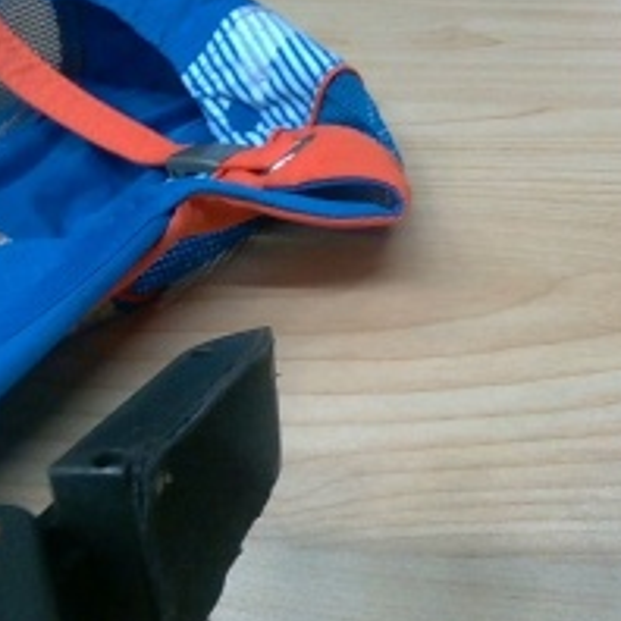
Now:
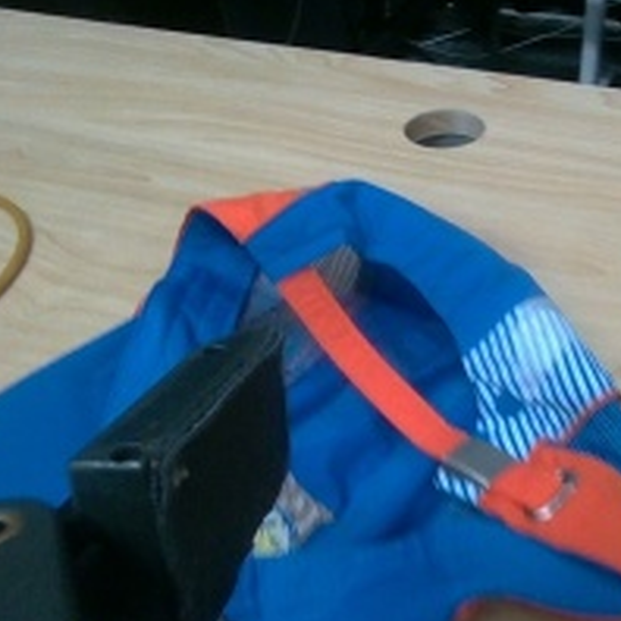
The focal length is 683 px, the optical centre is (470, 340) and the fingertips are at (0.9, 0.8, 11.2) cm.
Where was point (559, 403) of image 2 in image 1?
[293, 91]
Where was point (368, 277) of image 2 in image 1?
[74, 51]
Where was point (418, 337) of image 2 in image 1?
[146, 99]
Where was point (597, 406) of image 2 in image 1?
[329, 77]
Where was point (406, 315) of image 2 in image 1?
[133, 88]
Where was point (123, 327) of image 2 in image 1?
out of view
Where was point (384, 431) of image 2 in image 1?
[102, 168]
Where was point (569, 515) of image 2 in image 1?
[306, 159]
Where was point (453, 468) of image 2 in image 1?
[180, 168]
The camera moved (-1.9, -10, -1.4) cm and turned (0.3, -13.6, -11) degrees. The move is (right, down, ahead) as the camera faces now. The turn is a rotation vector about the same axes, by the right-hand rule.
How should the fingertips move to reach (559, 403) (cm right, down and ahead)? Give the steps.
In image 1: (293, 91)
Lens distortion: small
Corrected for the turn = (293, 91) rotated by (-0.3, 13.6, 11) degrees = (507, 88)
Disparity in y = 88 - 403 = -315 px
Pixels from centre = 88 - 340 = -252 px
Depth = (focal length * move down - pixels from centre * move ahead) / disparity = (683 * (-10) - (-252) * (-1.4)) / (-315) = (-6830 - 352.8) / (-315) = -7182.8 / (-315) = 22.8 cm
Right of the camera = (x - centre x) * depth / focal length = (559 - 470) * 22.8 / 683 = 3.0 cm
Down from the camera = (y - centre y) * depth / focal length = (403 - 340) * 22.8 / 683 = 2.1 cm
Offset = (right, down, depth) - fingertips = (3.0, 2.1, 22.8) - (0.9, 0.8, 11.2) = (2.1, 1.3, 11.6) cm
Between the fingers? no
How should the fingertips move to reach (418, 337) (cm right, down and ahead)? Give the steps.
In image 1: (146, 99)
Lens distortion: small
Corrected for the turn = (146, 99) rotated by (-0.3, 13.6, 11) degrees = (373, 81)
Disparity in y = 81 - 337 = -256 px
Pixels from centre = 81 - 340 = -259 px
Depth = (focal length * move down - pixels from centre * move ahead) / disparity = (683 * (-10) - (-259) * (-1.4)) / (-256) = (-6830 - 362.6) / (-256) = -7192.6 / (-256) = 28.1 cm
Right of the camera = (x - centre x) * depth / focal length = (418 - 470) * 28.1 / 683 = -2.1 cm
Down from the camera = (y - centre y) * depth / focal length = (337 - 340) * 28.1 / 683 = -0.1 cm
Offset = (right, down, depth) - fingertips = (-2.1, -0.1, 28.1) - (0.9, 0.8, 11.2) = (-3.0, -0.9, 16.9) cm
Between the fingers? no
